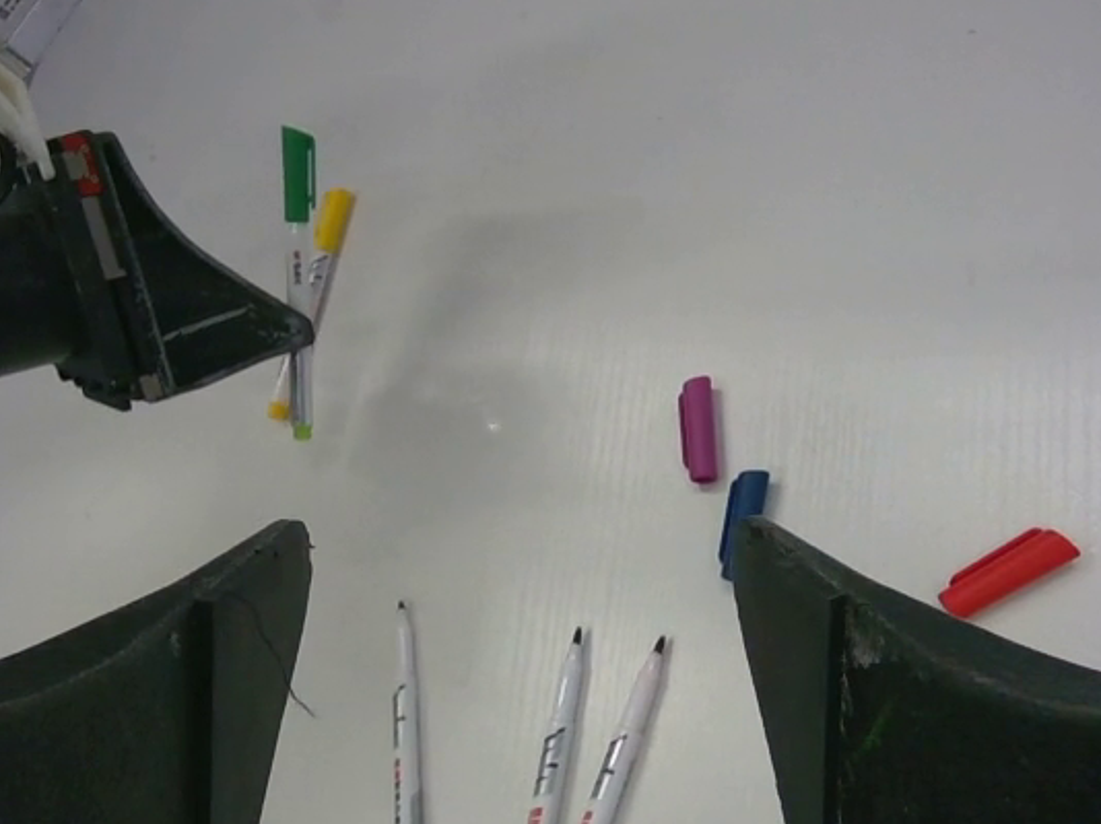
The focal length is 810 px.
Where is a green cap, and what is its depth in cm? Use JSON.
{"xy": [297, 145], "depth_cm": 36.3}
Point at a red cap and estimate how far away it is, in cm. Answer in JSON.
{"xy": [1040, 551], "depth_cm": 24.9}
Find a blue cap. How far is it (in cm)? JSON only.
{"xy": [747, 499], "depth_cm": 29.8}
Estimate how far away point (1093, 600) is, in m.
0.25
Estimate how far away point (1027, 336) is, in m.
0.28
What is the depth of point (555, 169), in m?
0.41
